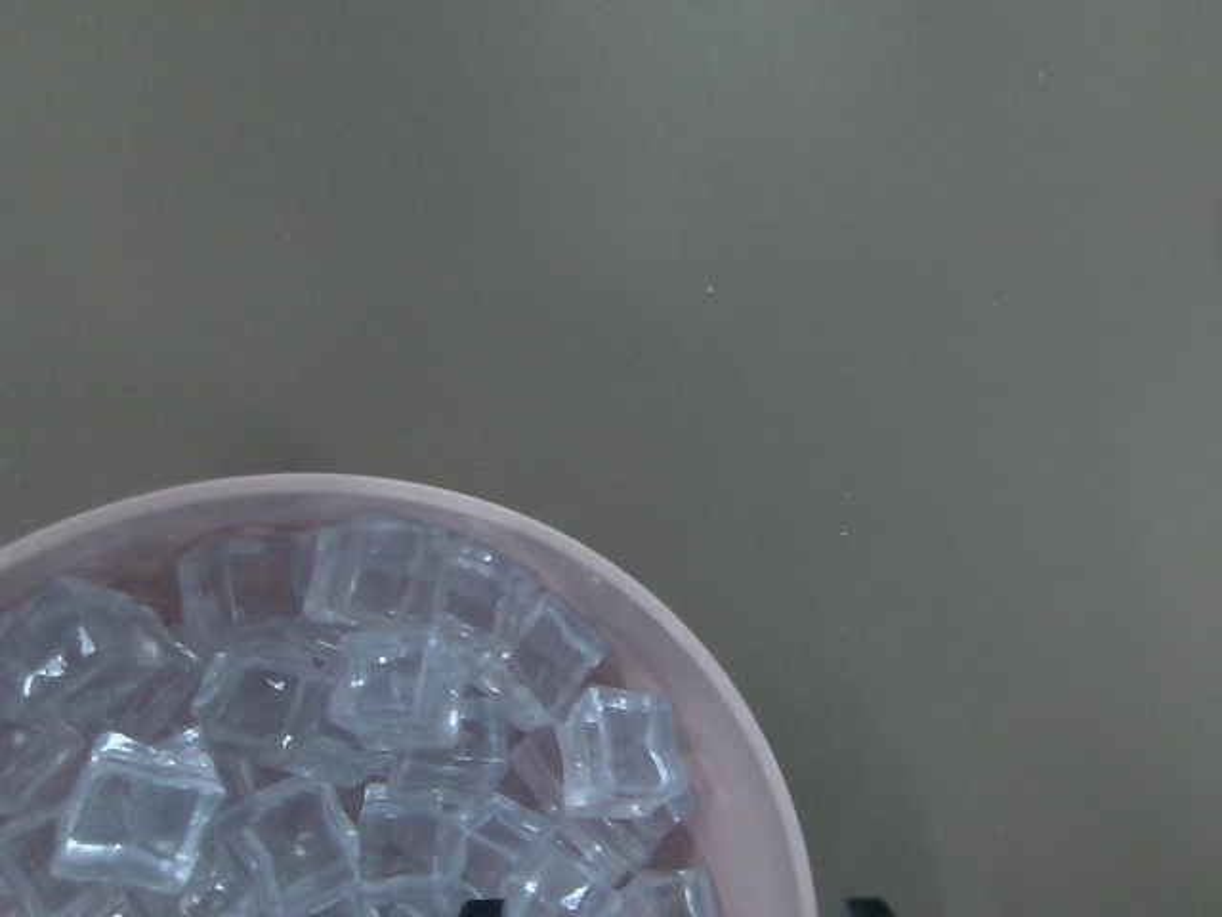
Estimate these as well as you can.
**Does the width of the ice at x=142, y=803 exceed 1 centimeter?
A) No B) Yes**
B

